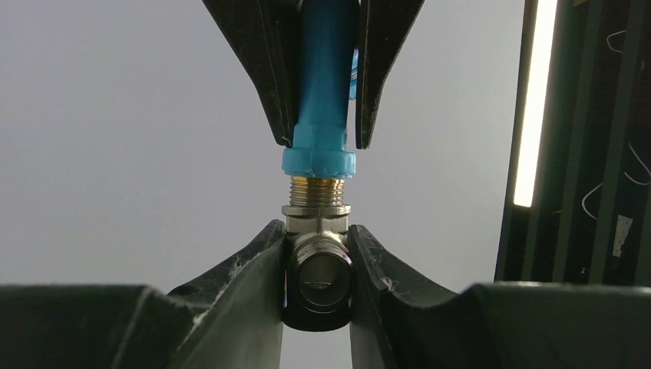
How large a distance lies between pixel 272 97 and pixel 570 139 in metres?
1.59

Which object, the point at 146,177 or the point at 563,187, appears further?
the point at 563,187

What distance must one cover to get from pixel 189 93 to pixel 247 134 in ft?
0.41

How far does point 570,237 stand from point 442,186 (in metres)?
0.95

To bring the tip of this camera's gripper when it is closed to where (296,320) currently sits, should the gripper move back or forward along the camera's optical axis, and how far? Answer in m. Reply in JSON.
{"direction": "back", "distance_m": 0.041}

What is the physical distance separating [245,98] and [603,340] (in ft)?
2.12

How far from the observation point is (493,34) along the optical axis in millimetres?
752

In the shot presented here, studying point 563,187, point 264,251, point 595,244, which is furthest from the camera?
point 563,187

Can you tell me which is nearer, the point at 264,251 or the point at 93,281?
the point at 264,251

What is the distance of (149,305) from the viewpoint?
0.110 ft

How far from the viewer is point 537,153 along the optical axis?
1411 mm

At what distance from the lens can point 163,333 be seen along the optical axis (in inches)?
1.38

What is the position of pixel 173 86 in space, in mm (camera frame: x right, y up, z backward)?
(-264, 171, -584)

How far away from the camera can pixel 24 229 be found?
1.719ft

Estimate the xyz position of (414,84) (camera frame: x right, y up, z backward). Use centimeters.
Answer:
(19.2, 20.7, -69.4)

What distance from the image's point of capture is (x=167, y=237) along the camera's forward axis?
0.60m

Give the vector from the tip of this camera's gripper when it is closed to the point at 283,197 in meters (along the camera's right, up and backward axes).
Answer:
(-0.076, -0.010, -0.514)

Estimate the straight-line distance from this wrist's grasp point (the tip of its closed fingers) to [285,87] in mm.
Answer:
64

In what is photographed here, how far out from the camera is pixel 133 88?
565 mm

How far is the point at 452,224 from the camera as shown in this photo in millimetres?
740

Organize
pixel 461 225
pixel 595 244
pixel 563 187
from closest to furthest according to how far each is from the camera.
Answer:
pixel 461 225
pixel 595 244
pixel 563 187

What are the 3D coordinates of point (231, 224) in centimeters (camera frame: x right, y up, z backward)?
(-17.5, -8.0, -63.5)

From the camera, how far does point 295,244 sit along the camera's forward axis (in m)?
0.11

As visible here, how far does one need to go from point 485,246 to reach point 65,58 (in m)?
0.90

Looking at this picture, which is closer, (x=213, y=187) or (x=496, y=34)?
(x=213, y=187)

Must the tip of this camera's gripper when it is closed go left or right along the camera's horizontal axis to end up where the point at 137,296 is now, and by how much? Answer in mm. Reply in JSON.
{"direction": "left", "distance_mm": 16}

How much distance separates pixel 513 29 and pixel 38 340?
37.57 inches
